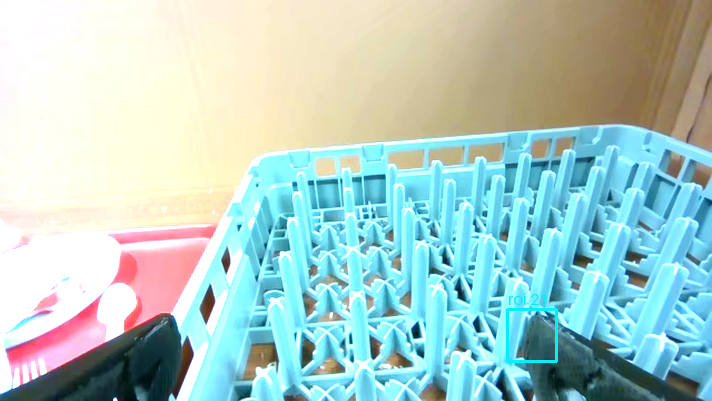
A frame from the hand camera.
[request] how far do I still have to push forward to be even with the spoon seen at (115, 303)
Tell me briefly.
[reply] Around 21.1 centimeters forward.
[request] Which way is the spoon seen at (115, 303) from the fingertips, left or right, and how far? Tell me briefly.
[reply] Should be 24.1 centimeters to the left.
